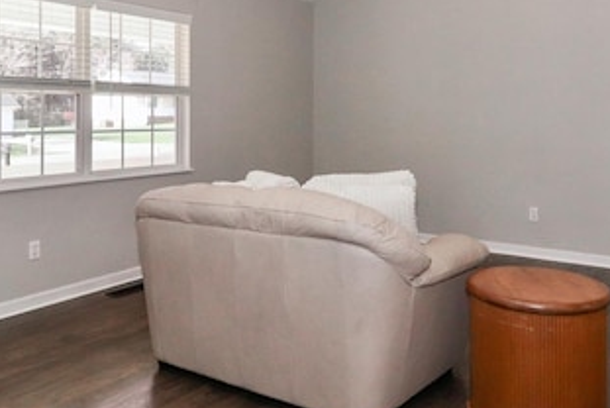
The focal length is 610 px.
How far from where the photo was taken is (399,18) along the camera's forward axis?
221 inches

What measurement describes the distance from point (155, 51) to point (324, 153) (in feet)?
7.31

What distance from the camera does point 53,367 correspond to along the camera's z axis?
3.17 meters

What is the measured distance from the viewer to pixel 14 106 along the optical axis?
3.90 metres

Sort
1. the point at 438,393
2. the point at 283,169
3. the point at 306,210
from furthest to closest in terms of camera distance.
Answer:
the point at 283,169 > the point at 438,393 > the point at 306,210

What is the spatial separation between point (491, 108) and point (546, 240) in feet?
3.92

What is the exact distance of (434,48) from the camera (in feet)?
17.9

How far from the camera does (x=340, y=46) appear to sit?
6.06 m

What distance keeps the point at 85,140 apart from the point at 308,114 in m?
2.58

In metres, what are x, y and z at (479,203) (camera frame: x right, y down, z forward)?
(1.56, -0.02, 5.42)

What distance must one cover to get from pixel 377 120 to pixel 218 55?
1.69m

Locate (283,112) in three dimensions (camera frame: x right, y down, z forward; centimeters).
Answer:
(-20, -90, 595)

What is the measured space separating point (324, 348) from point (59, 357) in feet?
5.25

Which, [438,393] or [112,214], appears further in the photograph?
[112,214]

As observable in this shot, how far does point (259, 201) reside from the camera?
2.46m

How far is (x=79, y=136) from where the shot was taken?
4275 mm

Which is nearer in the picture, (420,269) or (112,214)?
(420,269)

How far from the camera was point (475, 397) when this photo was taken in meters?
2.47

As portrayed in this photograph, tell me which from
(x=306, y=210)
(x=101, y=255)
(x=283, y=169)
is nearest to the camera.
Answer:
(x=306, y=210)

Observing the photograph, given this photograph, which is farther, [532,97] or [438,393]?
[532,97]

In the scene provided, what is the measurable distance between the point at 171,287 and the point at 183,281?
0.32 feet

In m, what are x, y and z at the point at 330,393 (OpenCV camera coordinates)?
(0.10, 0.70, 2.44)

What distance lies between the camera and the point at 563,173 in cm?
495
